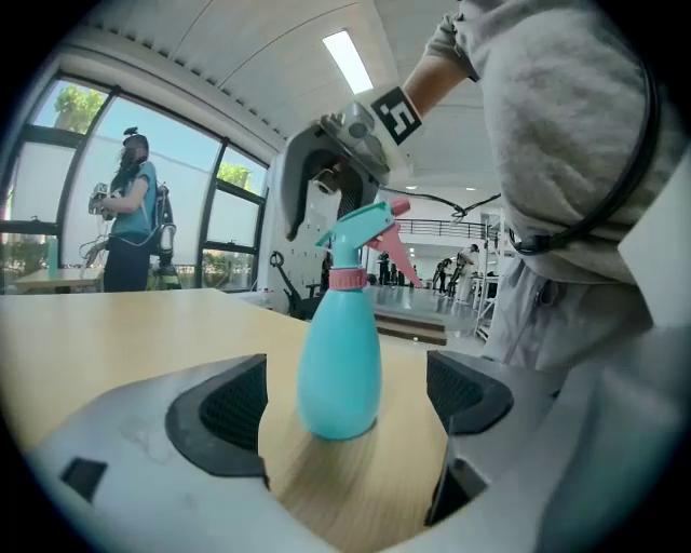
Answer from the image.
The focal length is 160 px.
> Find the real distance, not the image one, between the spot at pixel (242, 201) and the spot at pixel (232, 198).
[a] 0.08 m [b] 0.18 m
[b]
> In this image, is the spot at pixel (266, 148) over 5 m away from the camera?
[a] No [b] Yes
[a]
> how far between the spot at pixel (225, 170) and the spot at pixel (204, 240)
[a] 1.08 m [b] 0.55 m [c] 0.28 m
[a]
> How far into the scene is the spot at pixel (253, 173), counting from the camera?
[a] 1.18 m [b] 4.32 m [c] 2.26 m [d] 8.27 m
[c]
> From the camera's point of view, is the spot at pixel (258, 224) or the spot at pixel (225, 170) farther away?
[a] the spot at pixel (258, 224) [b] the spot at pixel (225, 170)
[a]
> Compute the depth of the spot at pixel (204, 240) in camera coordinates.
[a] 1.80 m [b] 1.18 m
[a]
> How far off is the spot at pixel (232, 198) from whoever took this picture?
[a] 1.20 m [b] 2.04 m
[b]
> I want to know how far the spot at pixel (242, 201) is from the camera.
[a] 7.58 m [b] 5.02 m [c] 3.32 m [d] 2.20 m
[d]
